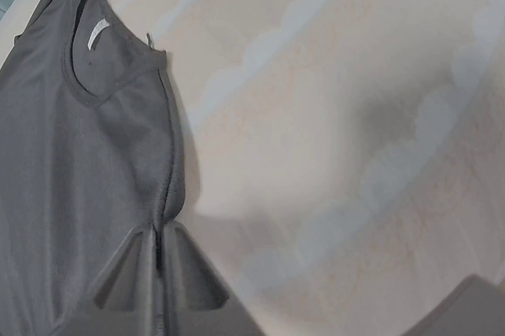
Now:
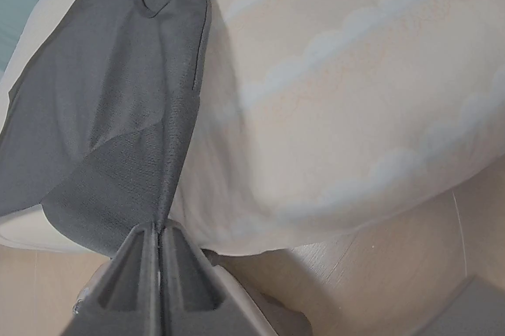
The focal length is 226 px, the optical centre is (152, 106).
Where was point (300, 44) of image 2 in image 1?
[353, 169]
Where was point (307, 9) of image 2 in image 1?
[349, 95]
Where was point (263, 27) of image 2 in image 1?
[276, 133]
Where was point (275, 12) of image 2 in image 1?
[293, 100]
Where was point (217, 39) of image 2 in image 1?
[195, 152]
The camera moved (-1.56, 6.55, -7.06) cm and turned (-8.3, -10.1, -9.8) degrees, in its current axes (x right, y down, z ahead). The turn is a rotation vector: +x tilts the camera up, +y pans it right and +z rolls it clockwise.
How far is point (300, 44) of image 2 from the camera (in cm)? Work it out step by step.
Same point in image 1: (353, 169)
Lens distortion: too large to triangulate
Depth by eye ≈ 12.3 cm
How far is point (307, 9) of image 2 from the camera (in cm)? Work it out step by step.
Same point in image 1: (349, 95)
Lens distortion: too large to triangulate
Depth by eye ≈ 12.7 cm
